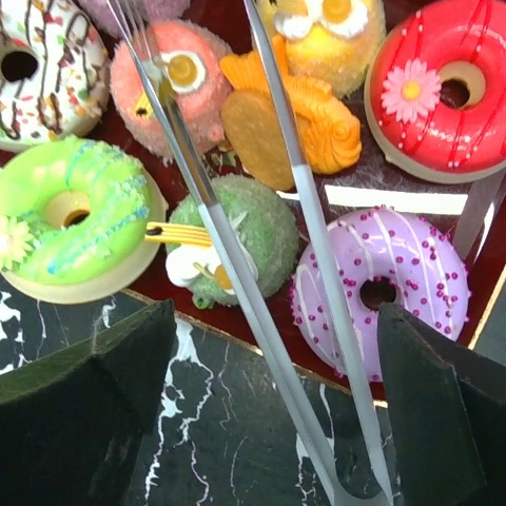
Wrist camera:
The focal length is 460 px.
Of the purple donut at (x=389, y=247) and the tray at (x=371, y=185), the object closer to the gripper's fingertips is the purple donut.
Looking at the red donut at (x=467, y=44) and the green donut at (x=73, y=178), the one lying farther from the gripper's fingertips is the red donut.
